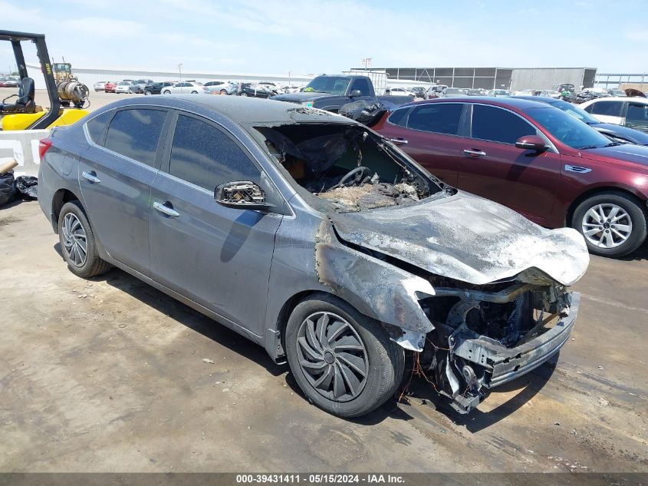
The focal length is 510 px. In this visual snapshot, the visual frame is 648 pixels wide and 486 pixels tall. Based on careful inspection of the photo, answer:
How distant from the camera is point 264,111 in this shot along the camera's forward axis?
12.6ft

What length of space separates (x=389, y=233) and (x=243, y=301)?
41.1 inches

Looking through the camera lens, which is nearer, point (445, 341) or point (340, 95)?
point (445, 341)

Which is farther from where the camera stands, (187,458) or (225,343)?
(225,343)

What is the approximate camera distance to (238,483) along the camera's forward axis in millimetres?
2543

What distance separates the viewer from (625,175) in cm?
590

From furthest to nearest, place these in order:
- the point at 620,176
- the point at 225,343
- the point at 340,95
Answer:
the point at 340,95 > the point at 620,176 > the point at 225,343

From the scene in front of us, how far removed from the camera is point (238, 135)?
338 centimetres

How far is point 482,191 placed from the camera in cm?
667

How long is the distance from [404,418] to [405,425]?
0.25 feet

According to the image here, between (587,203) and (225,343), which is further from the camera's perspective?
(587,203)

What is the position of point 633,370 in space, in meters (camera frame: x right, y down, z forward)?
(2.32, 0.95, 3.82)

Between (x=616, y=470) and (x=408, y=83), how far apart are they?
5540cm

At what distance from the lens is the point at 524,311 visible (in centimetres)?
337

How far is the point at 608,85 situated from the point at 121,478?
56.6 meters

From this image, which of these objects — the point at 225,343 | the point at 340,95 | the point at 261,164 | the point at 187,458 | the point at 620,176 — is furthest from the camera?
the point at 340,95

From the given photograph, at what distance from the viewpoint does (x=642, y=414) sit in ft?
10.8

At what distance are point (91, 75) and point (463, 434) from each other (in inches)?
2910

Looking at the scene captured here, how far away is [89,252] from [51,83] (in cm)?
524

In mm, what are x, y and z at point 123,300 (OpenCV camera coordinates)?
(-1764, 507, 4492)

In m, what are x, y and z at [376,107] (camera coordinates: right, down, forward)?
(0.79, -2.03, 7.68)

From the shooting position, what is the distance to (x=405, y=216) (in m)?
3.32

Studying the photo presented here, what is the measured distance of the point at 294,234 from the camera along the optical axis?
119 inches
